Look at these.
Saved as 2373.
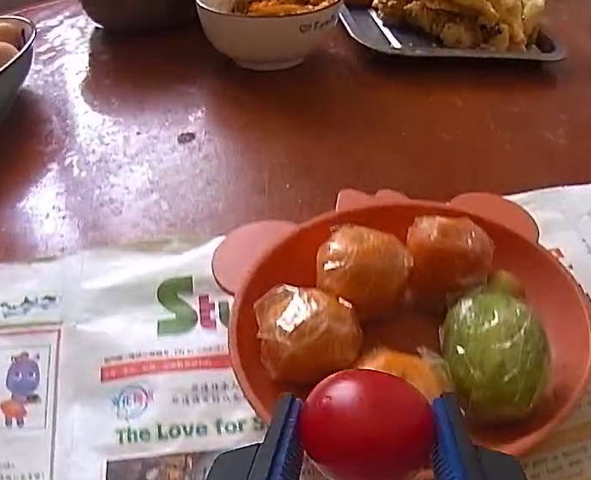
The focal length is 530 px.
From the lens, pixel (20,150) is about 34 cm away.
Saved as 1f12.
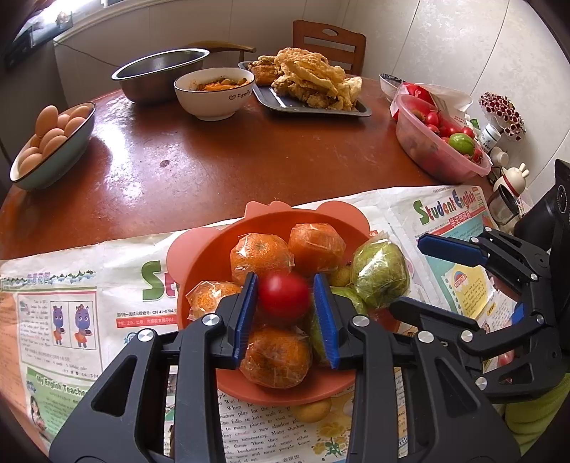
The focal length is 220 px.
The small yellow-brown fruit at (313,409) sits 10 cm from the camera.
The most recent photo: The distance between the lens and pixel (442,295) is 18 cm.
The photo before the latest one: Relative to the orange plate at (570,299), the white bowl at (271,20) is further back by 13 cm.
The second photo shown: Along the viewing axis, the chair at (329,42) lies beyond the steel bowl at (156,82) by 55 cm.
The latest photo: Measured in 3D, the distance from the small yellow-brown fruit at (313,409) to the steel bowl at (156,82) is 42 cm.
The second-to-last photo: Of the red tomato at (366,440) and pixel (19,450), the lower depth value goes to the red tomato at (366,440).
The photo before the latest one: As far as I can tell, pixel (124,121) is 36 cm from the camera.
